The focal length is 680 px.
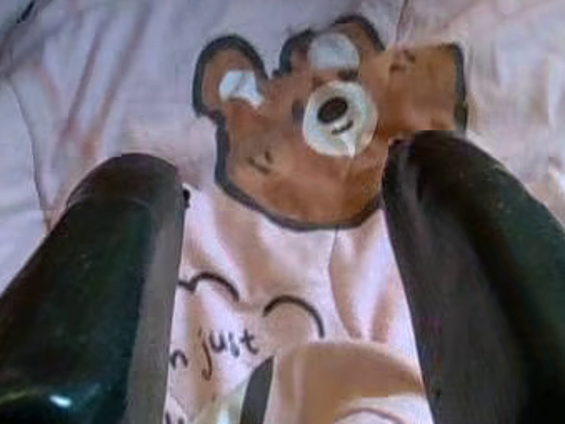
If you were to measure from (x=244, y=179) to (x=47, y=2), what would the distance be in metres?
0.180

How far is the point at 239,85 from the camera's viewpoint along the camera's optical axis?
1.549 feet

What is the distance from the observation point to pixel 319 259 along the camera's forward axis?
404mm

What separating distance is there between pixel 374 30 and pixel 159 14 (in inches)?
6.74

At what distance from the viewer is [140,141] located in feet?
1.384

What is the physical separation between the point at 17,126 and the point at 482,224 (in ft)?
1.175

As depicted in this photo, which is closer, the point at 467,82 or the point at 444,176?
the point at 444,176

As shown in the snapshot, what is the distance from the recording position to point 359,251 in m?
0.407

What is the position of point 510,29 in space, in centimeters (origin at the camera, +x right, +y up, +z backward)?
(17.5, 14.0, -51.9)

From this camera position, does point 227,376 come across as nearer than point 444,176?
No

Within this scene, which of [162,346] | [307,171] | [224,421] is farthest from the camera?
[307,171]

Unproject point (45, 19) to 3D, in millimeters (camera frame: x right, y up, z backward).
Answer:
(-155, 125, -438)

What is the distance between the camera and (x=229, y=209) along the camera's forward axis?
42.3 cm

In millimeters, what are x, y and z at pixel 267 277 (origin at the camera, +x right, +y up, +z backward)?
(-10, -40, -396)

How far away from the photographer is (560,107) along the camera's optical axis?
474mm

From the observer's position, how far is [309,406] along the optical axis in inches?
11.65

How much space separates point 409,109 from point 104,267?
430 millimetres

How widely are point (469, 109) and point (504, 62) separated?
56 mm

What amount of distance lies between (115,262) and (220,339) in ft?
1.025

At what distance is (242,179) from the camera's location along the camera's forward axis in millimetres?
437

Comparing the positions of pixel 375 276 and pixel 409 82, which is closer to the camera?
pixel 375 276

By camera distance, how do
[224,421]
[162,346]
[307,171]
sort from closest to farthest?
[162,346], [224,421], [307,171]

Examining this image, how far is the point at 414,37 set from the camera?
1.706 feet
